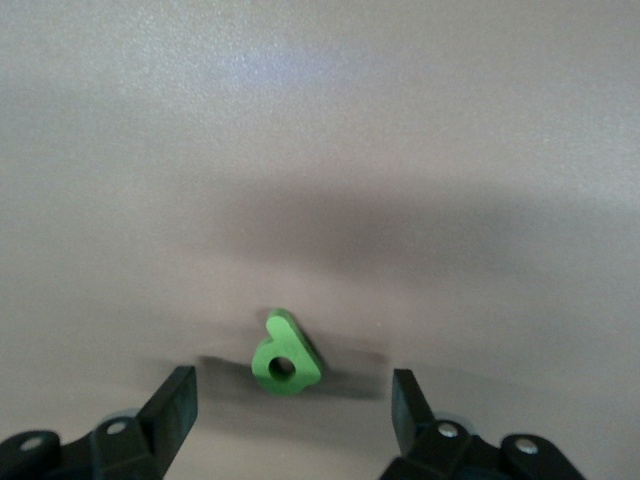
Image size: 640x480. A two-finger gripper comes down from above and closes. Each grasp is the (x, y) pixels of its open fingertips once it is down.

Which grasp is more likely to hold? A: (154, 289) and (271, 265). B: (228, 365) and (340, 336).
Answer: B

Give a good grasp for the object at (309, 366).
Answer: [[232, 378], [330, 325]]

